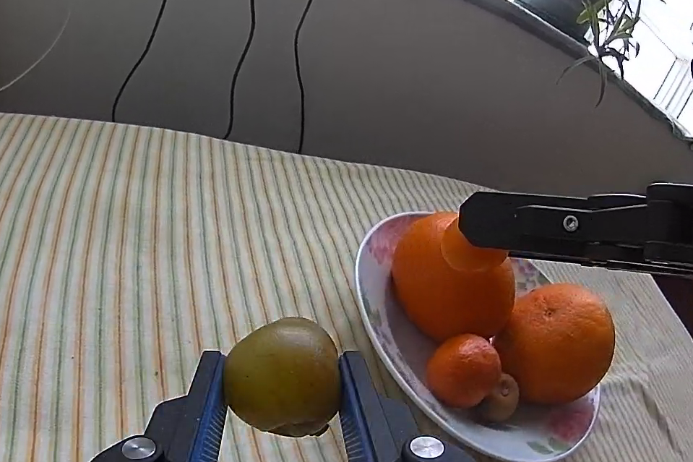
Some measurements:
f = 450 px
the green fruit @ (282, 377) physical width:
3.0 centimetres
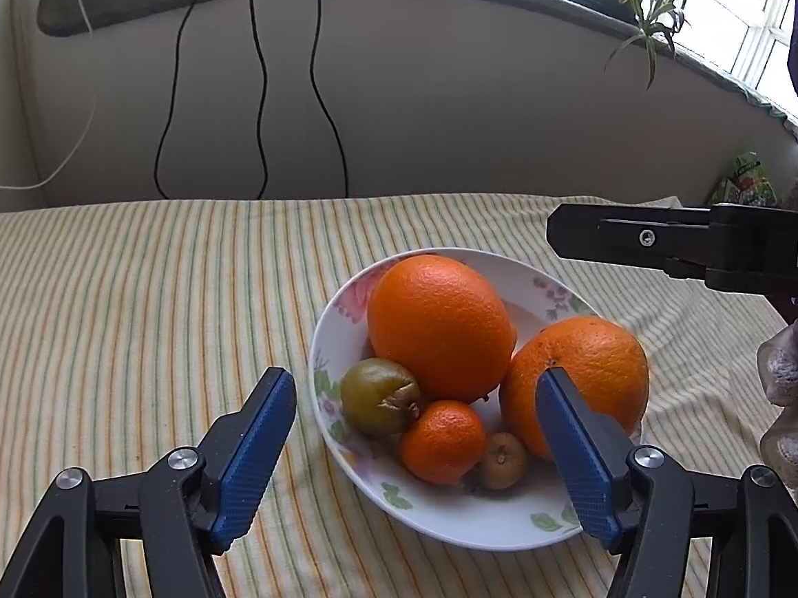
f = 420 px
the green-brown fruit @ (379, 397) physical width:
3.3 centimetres
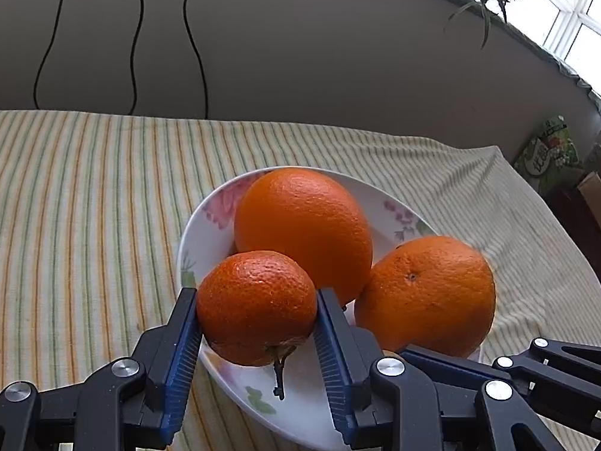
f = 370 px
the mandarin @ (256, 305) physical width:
3.4 centimetres
